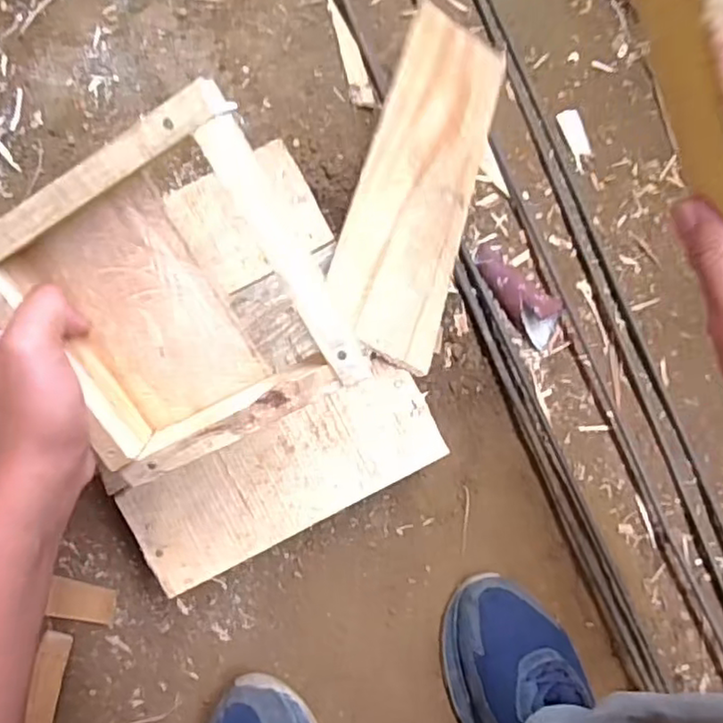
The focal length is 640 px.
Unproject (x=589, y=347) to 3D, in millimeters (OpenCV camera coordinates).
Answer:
(233, -12, 668)

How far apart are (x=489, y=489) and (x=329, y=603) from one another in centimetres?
18.0

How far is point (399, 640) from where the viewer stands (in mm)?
523

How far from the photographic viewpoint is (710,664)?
598 millimetres

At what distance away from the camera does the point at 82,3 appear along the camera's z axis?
0.648 metres

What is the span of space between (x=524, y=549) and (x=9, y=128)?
60.9 centimetres

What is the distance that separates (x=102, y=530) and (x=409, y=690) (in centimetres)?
30.1

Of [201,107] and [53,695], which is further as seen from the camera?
[53,695]

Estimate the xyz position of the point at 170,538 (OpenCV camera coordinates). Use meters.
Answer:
(-0.139, 0.128, 0.451)

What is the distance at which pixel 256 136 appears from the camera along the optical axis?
23.27 inches

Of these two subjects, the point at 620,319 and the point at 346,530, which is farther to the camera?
the point at 620,319

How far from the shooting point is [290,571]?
53.0cm

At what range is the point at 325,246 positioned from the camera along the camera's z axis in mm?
490

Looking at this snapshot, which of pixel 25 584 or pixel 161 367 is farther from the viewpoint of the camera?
pixel 161 367

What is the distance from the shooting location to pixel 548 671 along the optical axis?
48.9 centimetres

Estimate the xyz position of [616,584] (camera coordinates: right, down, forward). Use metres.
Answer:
(0.236, 0.207, 0.580)

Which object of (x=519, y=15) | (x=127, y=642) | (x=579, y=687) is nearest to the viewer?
(x=579, y=687)

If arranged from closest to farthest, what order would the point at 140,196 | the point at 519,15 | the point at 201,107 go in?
the point at 201,107 < the point at 140,196 < the point at 519,15

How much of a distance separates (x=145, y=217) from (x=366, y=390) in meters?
0.202

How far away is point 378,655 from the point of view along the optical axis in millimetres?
517

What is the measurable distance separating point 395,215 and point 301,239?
0.078 metres

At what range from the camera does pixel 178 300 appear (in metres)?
0.352

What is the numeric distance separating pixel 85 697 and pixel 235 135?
513mm
